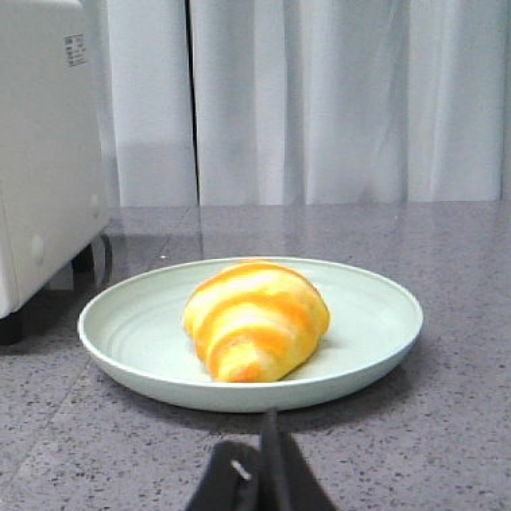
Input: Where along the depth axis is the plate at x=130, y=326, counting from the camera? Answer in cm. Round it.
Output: 42 centimeters.
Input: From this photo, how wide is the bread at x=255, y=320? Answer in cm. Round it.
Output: 7 centimeters.
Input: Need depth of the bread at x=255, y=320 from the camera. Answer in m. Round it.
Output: 0.34 meters.
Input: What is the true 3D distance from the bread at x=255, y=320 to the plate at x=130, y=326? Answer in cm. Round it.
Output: 11 centimeters.
